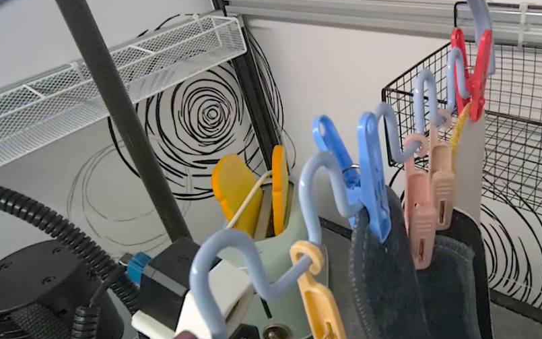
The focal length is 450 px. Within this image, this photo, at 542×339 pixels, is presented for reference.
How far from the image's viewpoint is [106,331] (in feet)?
0.948

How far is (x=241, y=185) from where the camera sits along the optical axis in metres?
0.718

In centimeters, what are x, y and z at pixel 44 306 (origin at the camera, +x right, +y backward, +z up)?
(-11.1, -26.8, -6.8)

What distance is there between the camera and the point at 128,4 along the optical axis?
0.788m

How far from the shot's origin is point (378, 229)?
0.562 feet

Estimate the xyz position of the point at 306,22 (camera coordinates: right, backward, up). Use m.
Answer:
(0.066, -0.759, 0.221)

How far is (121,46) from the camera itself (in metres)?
0.785

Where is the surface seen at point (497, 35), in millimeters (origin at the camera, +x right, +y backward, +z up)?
(253, -467, 141)

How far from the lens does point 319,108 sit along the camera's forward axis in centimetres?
84.1

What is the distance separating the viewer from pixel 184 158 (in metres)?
0.893

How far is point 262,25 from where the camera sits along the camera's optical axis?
0.847 meters

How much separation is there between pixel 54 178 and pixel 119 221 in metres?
0.118

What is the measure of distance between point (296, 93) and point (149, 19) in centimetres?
25.8

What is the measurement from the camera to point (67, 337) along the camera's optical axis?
274mm
